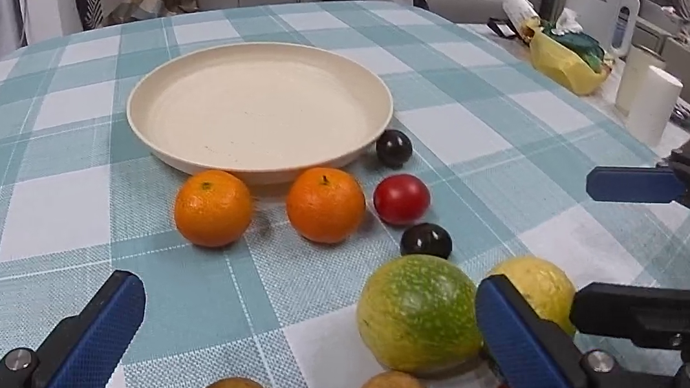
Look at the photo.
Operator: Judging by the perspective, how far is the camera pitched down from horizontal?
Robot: Roughly 41 deg
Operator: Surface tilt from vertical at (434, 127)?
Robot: Roughly 90 deg
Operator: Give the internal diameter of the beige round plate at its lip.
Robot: Roughly 19 centimetres
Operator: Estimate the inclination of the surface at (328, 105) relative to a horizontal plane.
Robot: Roughly 2 deg
